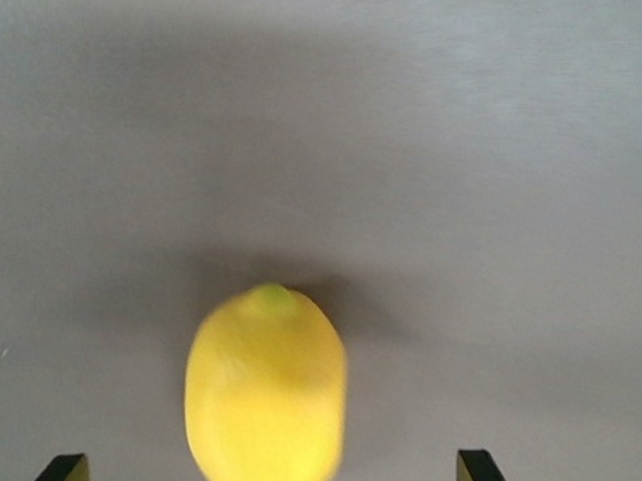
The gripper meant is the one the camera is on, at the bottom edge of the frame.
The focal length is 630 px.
What planar move lines the claw up with the lemon at (266,374), no forward motion? Left 0.5 cm, up 0.7 cm.
What's the approach-axis offset to the lemon at (266,374) from the fingertips? 5.0 cm.
